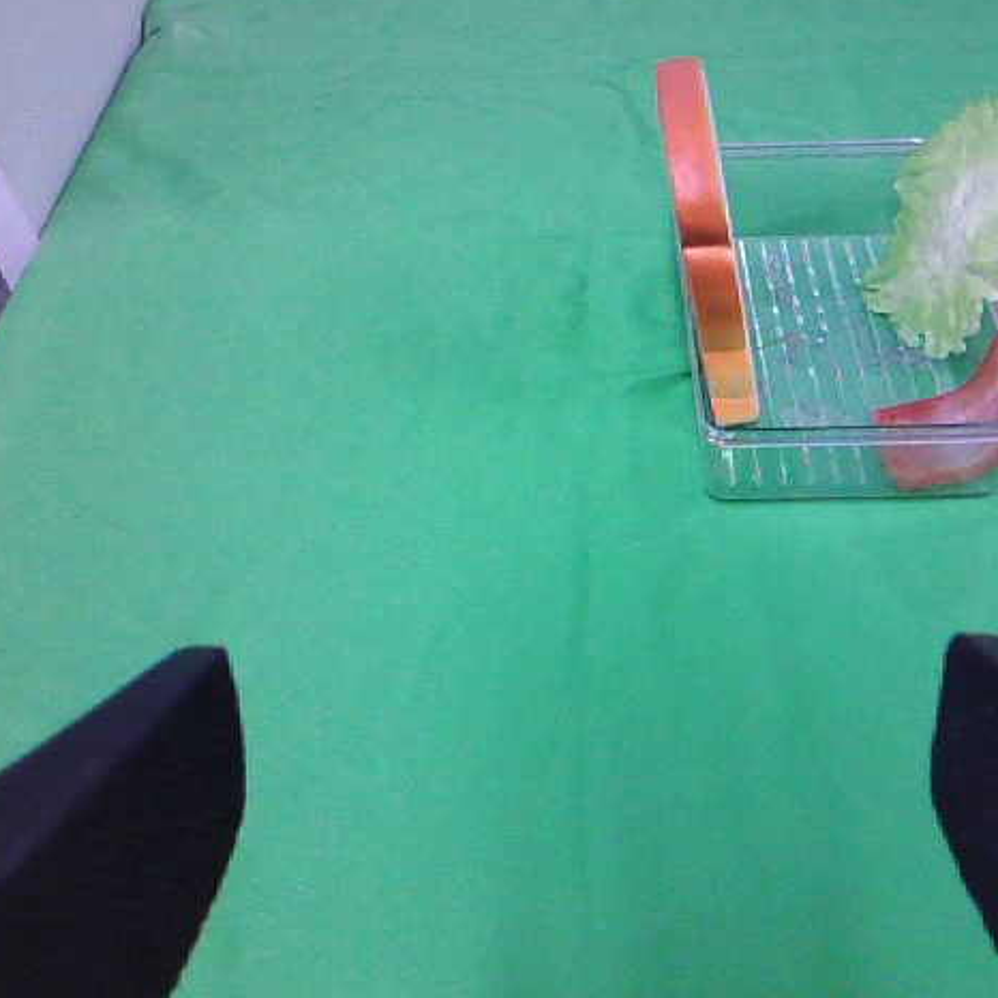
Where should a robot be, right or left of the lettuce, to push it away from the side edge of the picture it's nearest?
right
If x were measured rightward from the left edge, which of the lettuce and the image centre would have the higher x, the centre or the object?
the object
